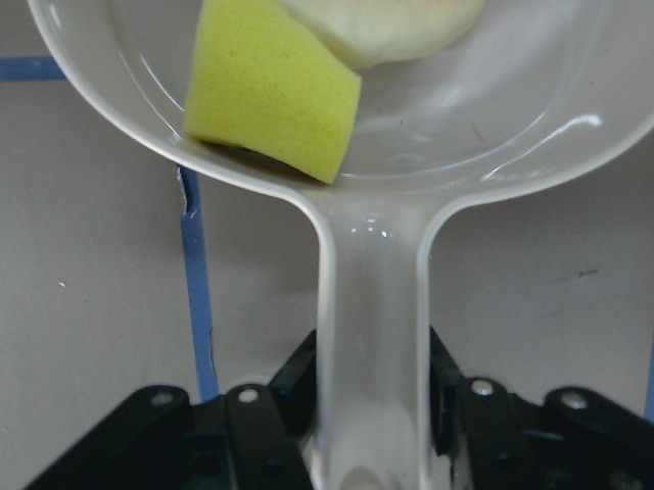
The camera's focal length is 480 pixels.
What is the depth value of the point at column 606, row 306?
about 246 millimetres
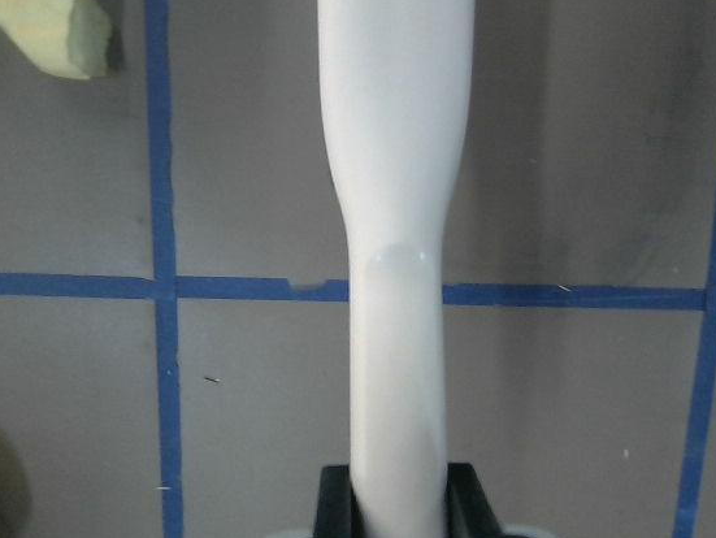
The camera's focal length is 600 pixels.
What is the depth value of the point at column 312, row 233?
about 262 millimetres
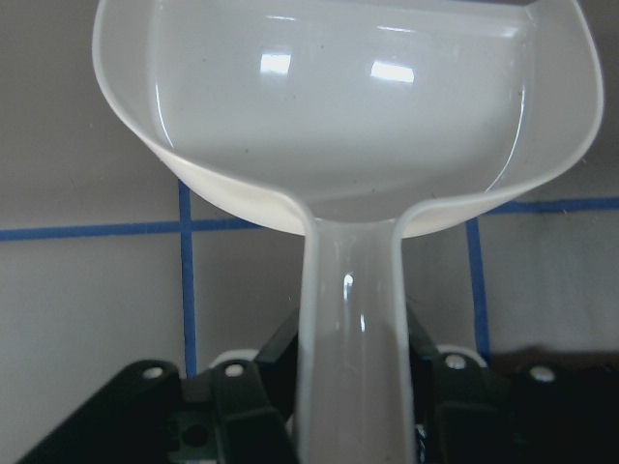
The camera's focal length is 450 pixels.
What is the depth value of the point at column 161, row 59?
about 236 millimetres
